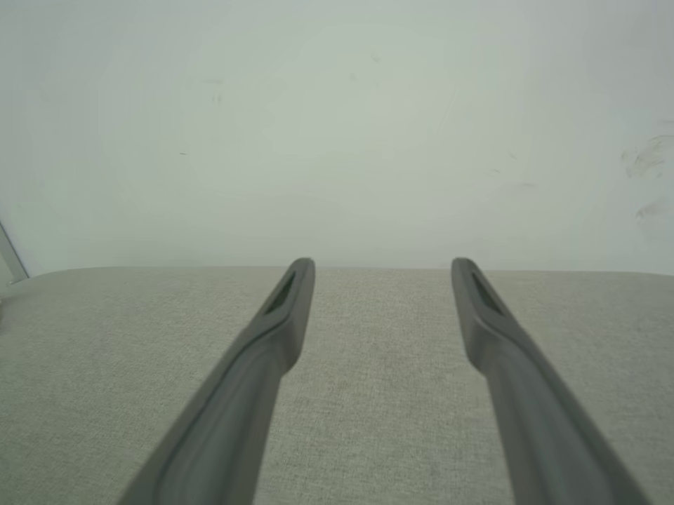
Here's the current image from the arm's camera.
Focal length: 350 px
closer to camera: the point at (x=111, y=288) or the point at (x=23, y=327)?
the point at (x=23, y=327)
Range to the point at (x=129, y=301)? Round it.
approx. 19 inches
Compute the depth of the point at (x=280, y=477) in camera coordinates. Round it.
approx. 9 inches
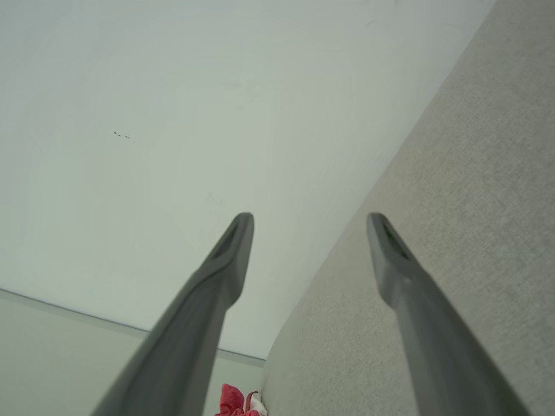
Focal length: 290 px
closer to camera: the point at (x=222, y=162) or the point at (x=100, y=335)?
the point at (x=222, y=162)
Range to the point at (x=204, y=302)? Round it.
approx. 3 inches
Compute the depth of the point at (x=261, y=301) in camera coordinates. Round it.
approx. 38 inches
